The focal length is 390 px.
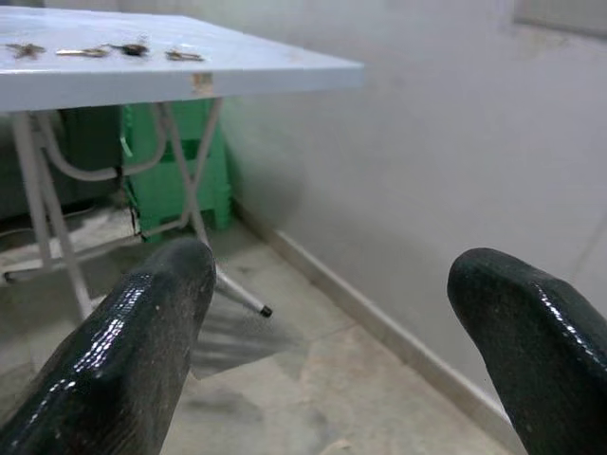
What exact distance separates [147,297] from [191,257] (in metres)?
0.020

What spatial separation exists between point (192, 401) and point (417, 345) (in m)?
0.598

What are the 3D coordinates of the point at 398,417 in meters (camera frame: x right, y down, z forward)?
(0.222, 0.468, 0.933)

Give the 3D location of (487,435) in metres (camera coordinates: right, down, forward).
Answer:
(0.438, 0.515, 0.935)

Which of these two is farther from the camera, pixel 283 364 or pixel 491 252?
pixel 283 364

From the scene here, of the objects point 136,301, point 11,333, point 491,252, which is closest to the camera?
point 136,301

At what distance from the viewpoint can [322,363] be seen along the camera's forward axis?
1025 millimetres

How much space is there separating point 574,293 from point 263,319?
109.6 cm

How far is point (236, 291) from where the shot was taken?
1125 mm

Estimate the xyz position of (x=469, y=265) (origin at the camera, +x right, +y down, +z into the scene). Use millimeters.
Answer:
(39, 10, 93)

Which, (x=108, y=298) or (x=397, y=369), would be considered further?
(x=397, y=369)

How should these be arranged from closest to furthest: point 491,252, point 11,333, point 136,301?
point 136,301 < point 491,252 < point 11,333

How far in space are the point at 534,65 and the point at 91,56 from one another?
74.4 centimetres

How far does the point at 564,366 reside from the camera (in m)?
0.064

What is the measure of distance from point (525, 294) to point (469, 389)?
105.4cm

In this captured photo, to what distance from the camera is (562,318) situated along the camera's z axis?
68 mm

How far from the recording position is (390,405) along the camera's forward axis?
0.958 metres

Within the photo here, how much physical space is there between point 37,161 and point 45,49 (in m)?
0.332

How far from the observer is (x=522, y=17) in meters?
0.688

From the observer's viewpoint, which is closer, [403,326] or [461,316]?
[461,316]

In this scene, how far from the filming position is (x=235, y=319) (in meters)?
1.107

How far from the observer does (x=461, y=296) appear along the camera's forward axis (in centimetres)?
9.6

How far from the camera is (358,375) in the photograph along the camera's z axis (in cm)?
101.2
